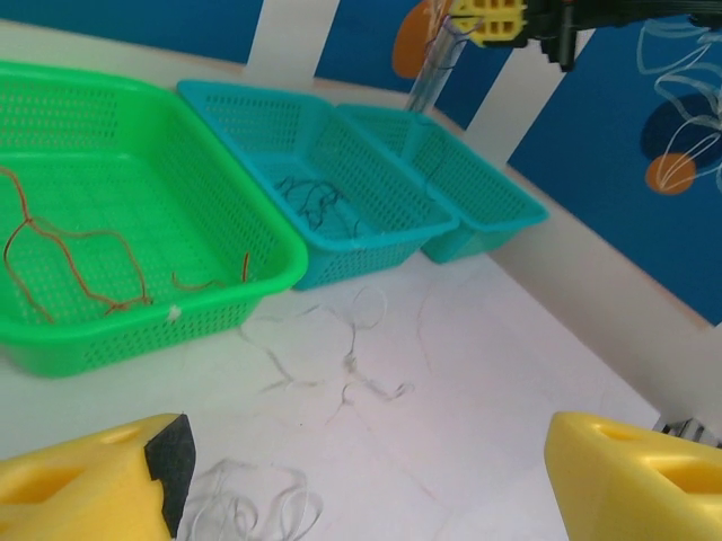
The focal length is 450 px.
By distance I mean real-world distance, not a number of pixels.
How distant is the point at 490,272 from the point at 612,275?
194 mm

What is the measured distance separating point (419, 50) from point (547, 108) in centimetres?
26.6

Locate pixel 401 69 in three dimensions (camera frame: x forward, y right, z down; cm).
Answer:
(84.5, 7.5, -38.4)

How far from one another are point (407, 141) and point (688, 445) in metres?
0.895

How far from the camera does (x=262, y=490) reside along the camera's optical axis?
33.7 centimetres

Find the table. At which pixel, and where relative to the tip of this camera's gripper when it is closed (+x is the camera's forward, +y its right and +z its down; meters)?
(508, 372), offset (0.472, 0.186, 0.096)

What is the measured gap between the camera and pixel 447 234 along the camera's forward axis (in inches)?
25.47

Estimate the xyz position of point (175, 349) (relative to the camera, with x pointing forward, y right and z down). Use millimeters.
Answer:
(397, -167, 72)

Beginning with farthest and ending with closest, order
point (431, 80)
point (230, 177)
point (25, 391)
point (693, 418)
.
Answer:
point (431, 80)
point (693, 418)
point (230, 177)
point (25, 391)

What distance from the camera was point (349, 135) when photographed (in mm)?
701

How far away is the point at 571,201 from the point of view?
29.45 inches

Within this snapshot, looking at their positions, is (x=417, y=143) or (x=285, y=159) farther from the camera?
(x=417, y=143)

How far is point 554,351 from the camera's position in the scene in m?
0.645

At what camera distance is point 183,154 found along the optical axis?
52.8cm

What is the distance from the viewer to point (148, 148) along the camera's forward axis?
560mm

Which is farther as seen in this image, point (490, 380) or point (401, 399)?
point (490, 380)

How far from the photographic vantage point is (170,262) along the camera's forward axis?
46.7 cm

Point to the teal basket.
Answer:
[372,254]

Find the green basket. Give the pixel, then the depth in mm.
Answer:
(271, 259), 437 mm

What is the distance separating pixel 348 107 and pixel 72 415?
0.618m
